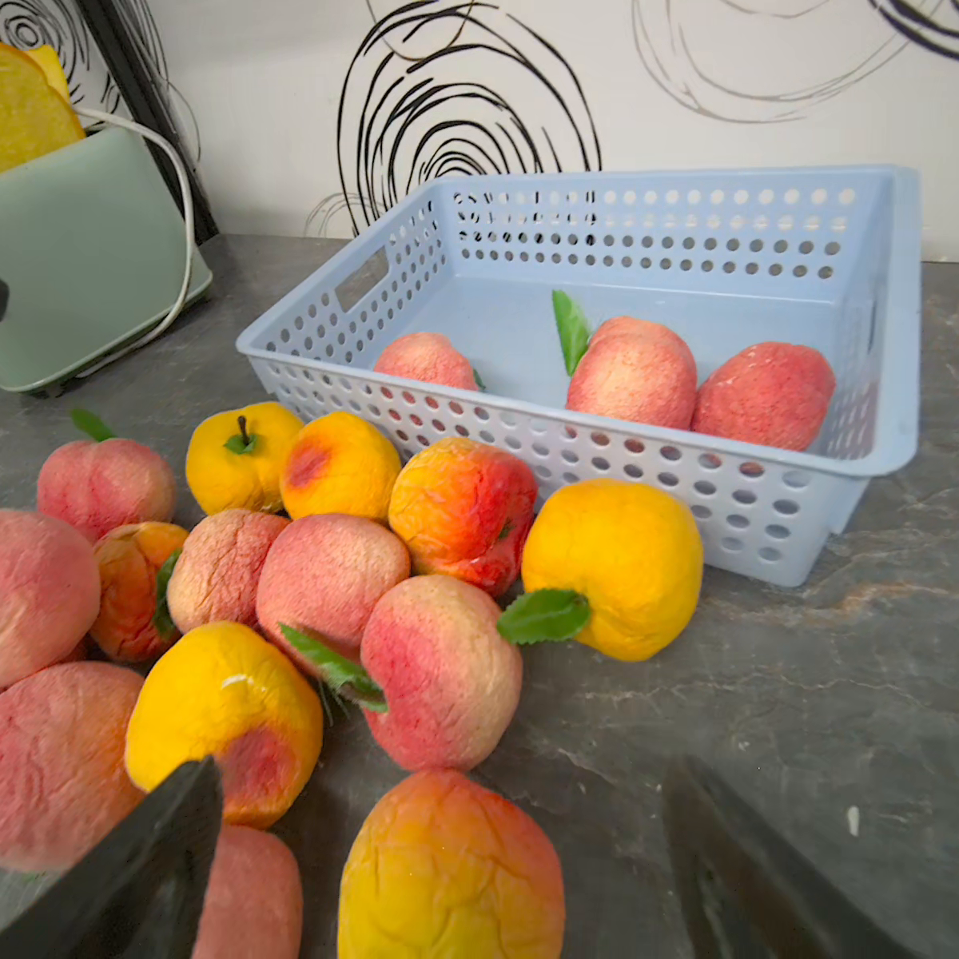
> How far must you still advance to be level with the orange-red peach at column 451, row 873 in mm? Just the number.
22
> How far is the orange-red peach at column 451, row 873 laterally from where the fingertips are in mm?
2 right
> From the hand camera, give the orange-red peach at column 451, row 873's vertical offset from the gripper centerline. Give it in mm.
65 down
